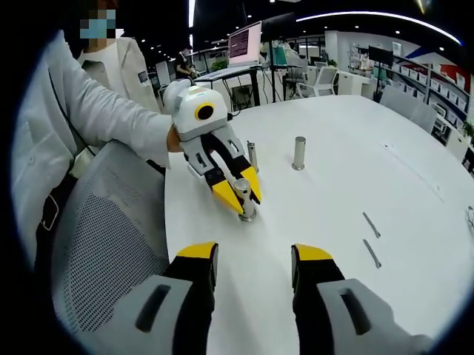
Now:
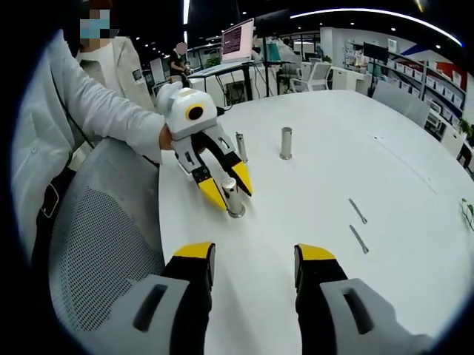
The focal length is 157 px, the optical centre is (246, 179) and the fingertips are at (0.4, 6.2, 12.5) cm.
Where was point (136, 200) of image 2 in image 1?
[141, 207]
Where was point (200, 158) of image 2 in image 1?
[212, 160]
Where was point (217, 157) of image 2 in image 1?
[225, 160]
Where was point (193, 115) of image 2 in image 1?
[203, 115]
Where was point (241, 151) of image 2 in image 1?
[252, 160]
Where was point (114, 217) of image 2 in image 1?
[118, 223]
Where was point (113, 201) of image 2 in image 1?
[116, 207]
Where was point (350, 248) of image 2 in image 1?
[362, 262]
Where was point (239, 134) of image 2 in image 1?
[251, 144]
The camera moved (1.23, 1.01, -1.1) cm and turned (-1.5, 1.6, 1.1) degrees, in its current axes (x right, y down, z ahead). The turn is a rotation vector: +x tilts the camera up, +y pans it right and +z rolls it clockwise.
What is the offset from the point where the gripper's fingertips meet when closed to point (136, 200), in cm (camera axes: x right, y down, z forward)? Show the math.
In image 1: (141, 207)
Lens distortion: too large to triangulate
Depth ≈ 25.5 cm
Right of the camera ≈ -21.8 cm
Down from the camera ≈ 4.3 cm
Offset = (right, down, depth) - fingertips = (-21.8, 4.3, 25.5) - (0.4, 6.2, 12.5) = (-22.2, -1.9, 13.0) cm
If I closed now, would that point be between the fingertips? no
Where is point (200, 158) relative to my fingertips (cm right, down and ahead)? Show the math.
In image 1: (212, 160)
Lens distortion: small
Corrected for the turn = (212, 160) rotated by (1.5, -1.6, -1.1) degrees = (207, 156)
Disparity in x = 207 - 200 = 7 px, too small to triangulate
Depth ≈ 22.5 cm
Right of the camera ≈ -6.8 cm
Down from the camera ≈ -3.0 cm
Offset = (right, down, depth) - fingertips = (-6.8, -3.0, 22.5) - (0.4, 6.2, 12.5) = (-7.2, -9.2, 10.0) cm
If I closed now, would that point be between the fingertips? no
